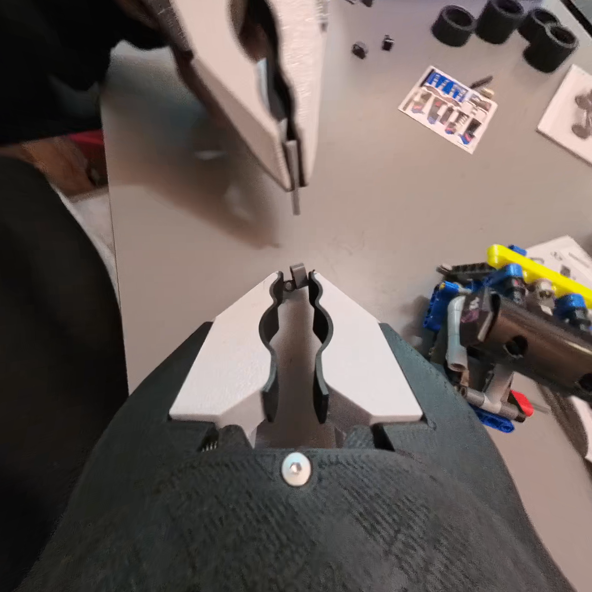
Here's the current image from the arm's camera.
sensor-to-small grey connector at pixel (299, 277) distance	0.15 m
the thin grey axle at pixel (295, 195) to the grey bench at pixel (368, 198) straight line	0.08 m
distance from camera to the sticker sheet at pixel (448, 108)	0.24 m
